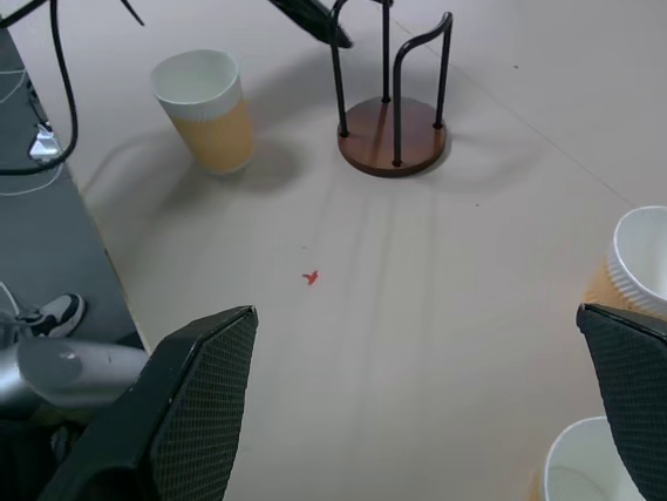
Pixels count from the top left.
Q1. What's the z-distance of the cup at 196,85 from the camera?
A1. Close to 40 centimetres.

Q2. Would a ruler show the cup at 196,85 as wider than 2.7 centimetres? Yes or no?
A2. Yes.

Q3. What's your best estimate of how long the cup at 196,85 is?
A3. Approximately 10 centimetres.

